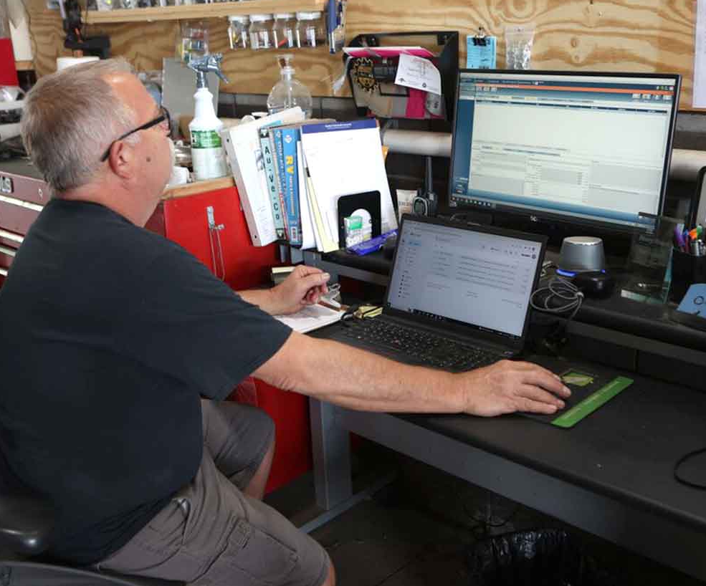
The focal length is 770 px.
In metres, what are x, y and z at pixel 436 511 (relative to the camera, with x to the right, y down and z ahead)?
(0.25, 0.66, 2.32)

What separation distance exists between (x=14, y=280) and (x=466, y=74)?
117cm

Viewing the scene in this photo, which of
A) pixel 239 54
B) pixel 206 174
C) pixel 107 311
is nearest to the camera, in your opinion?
pixel 107 311

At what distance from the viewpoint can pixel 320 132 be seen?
79.9 inches

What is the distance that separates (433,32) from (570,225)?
2.25 ft

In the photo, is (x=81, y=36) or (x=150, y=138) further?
(x=81, y=36)

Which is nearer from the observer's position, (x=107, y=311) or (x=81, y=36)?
(x=107, y=311)

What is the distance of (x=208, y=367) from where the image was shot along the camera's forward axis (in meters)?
1.20

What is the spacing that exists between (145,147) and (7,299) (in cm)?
35

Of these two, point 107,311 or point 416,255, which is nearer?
point 107,311

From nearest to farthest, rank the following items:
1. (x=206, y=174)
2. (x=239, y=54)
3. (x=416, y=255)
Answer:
(x=416, y=255), (x=206, y=174), (x=239, y=54)

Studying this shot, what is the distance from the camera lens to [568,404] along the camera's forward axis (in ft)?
4.57

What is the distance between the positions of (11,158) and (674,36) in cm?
228

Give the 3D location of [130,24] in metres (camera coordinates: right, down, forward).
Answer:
(-0.88, -1.06, 3.04)

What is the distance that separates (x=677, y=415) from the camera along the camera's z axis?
54.2 inches

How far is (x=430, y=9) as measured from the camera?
2102mm

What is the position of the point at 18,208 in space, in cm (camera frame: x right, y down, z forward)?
(-112, -28, 257)

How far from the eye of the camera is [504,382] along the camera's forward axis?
4.49 feet

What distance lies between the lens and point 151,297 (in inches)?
46.2

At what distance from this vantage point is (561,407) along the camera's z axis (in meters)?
1.37

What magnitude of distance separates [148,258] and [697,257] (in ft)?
3.26

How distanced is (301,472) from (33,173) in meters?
1.30

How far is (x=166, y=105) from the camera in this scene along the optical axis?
2812 mm
